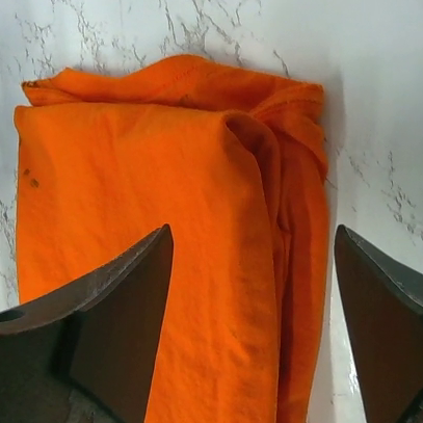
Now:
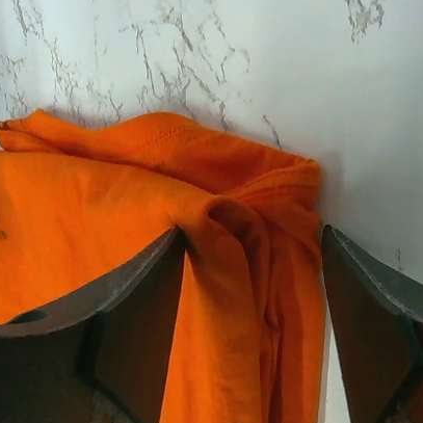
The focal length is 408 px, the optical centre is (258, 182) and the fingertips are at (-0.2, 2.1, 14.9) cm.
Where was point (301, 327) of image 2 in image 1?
[310, 230]
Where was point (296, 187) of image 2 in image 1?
[304, 101]
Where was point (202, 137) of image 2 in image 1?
[221, 71]
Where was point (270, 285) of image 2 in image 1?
[282, 192]
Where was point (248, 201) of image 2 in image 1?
[262, 117]
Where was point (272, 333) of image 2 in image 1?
[284, 235]
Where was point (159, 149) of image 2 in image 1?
[183, 83]
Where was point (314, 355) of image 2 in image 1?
[320, 255]
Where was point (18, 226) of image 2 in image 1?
[49, 172]
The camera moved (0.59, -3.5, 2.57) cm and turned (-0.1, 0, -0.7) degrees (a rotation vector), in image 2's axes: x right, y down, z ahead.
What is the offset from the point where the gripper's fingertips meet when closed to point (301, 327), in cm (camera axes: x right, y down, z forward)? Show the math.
Same point in image 1: (310, 230)
Lens distortion: small
With the camera's turn undone = (310, 230) rotated by (0.1, 0, 0.7) degrees = (309, 230)
Parallax in y = 230 - 327 = -97 px
Pixels from centre = 230 - 182 = 48 px
Depth = (focal length · move down - pixels from centre · move ahead) / parallax = (408 · (-3.5) - 48 · 2.57) / (-97) = (-1428 - 123.36) / (-97) = -1551.36 / (-97) = 16.0 cm
Right of the camera = (x - centre x) · depth / focal length = (301 - 258) · 16.0 / 408 = 1.7 cm
Down from the camera = (y - centre y) · depth / focal length = (327 - 182) · 16.0 / 408 = 5.7 cm
Offset = (right, down, depth) - fingertips = (1.7, 5.7, 16.0) - (-0.2, 2.1, 14.9) = (1.9, 3.6, 1.1) cm
Between the fingers? no
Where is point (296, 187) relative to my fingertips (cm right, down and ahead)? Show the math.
Same point in image 1: (304, 101)
Lens distortion: small
With the camera's turn undone = (304, 101) rotated by (0.1, 0, 0.7) degrees = (305, 101)
Parallax in y = 101 - 187 = -86 px
Pixels from centre = 101 - 182 = -81 px
Depth = (focal length · move down - pixels from centre · move ahead) / parallax = (408 · (-3.5) - (-81) · 2.57) / (-86) = (-1428 - (-208.17)) / (-86) = -1219.83 / (-86) = 14.2 cm
Right of the camera = (x - centre x) · depth / focal length = (296 - 258) · 14.2 / 408 = 1.3 cm
Down from the camera = (y - centre y) · depth / focal length = (187 - 182) · 14.2 / 408 = 0.2 cm
Offset = (right, down, depth) - fingertips = (1.3, 0.2, 14.2) - (-0.2, 2.1, 14.9) = (1.5, -1.9, -0.7) cm
Between the fingers? maybe
